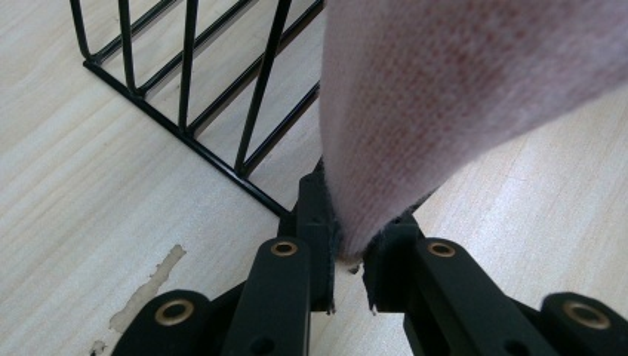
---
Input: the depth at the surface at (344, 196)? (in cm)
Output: 8 centimeters
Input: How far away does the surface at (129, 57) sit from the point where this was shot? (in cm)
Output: 14 centimeters
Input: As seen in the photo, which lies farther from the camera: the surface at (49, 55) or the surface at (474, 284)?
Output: the surface at (49, 55)
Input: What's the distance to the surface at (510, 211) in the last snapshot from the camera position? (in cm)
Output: 15 centimeters
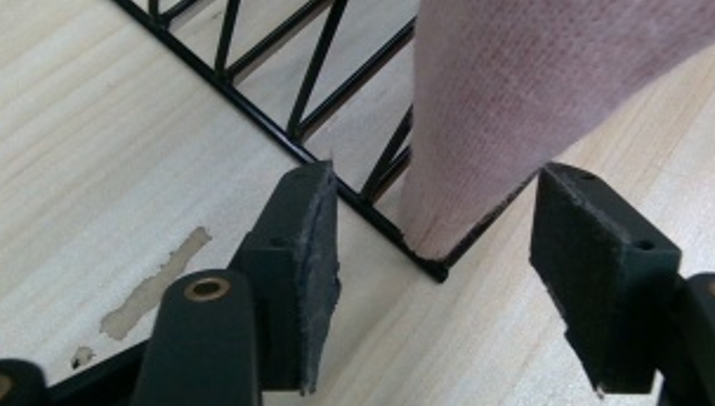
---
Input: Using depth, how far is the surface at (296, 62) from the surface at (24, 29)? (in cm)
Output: 9 centimeters
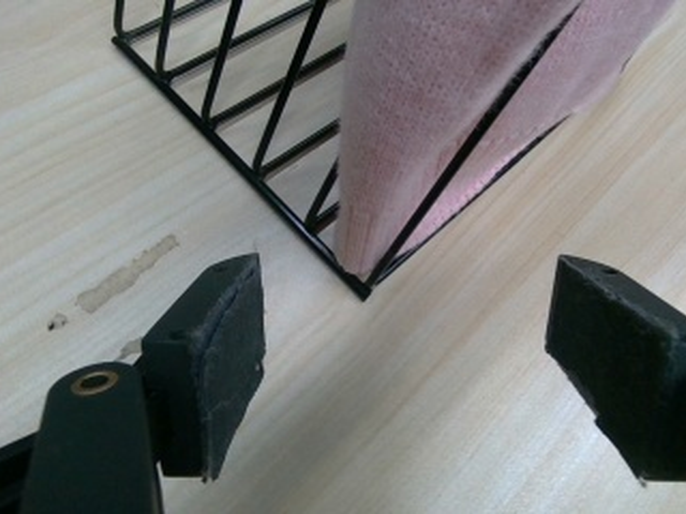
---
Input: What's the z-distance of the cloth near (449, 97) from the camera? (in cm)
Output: 10 centimeters
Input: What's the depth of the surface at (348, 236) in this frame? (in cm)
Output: 14 centimeters
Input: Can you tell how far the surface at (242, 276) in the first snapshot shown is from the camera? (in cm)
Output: 14 centimeters
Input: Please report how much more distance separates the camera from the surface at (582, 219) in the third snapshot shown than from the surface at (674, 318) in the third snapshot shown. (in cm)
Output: 13 centimeters
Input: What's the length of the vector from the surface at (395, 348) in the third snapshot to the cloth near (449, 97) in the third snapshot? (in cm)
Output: 10 centimeters
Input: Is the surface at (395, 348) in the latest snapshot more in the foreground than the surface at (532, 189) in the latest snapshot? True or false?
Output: true
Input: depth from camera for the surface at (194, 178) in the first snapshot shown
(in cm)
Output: 15 centimeters
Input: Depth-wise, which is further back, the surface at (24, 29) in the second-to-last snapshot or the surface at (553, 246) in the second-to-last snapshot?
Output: the surface at (24, 29) in the second-to-last snapshot
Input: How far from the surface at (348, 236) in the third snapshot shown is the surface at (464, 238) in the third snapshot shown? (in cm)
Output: 6 centimeters
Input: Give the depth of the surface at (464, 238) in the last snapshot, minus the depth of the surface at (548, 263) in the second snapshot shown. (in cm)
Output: 9 centimeters
